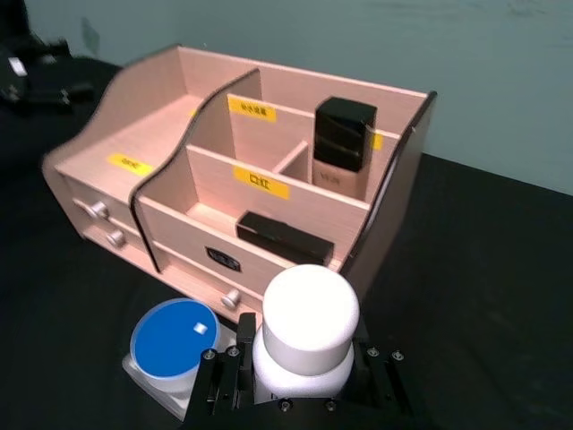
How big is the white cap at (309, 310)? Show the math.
Actual size ≈ 3.9 cm
Opposite edges: (290, 371), (324, 266)
Size in the image = √((324 − 290)² + (371 − 266)²) = 110 px
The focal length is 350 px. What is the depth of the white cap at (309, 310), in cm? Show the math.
Distance from the camera = focal length × actual size ÷ size in the image = 350 × 3.9 ÷ 110 = 12.4 cm
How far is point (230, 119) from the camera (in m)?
0.324
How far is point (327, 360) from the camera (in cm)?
11.7
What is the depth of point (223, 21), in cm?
53.0
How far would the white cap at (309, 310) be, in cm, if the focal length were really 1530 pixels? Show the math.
Distance from the camera = focal length × actual size ÷ size in the image = 1530 × 3.9 ÷ 110 = 54.2 cm
